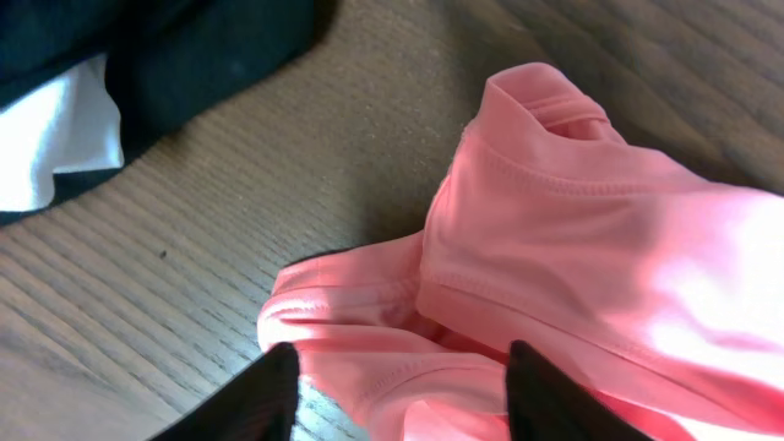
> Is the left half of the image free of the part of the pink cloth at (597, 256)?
yes
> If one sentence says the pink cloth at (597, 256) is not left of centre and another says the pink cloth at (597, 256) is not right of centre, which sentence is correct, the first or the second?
the first
